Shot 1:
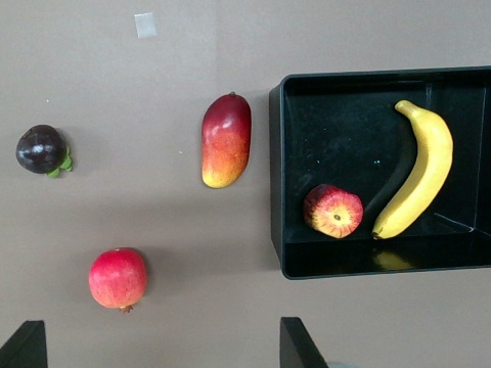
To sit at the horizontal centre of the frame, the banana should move left.
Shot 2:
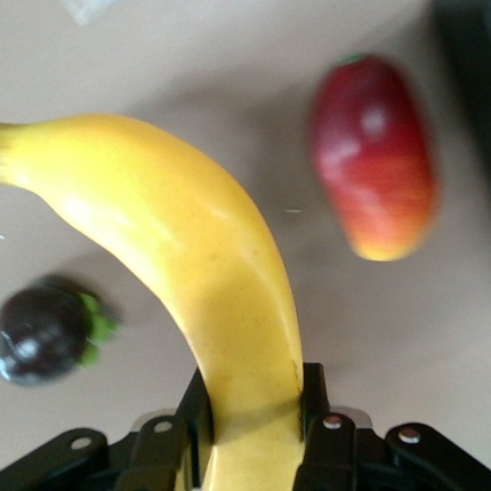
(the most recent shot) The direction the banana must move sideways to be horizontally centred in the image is right.
